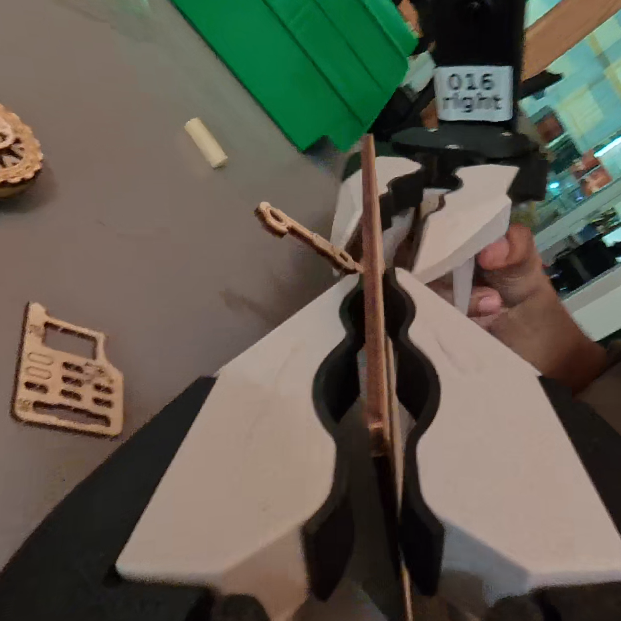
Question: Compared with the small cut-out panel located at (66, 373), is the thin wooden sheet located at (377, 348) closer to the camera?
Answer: yes

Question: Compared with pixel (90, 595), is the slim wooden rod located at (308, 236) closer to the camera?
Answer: no

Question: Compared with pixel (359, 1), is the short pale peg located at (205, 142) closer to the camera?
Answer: yes

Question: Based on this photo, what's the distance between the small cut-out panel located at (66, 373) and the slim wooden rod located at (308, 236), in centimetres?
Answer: 8.2 centimetres

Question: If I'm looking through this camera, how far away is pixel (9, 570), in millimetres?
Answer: 70 millimetres

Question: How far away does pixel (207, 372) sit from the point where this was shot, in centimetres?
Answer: 20.7 centimetres

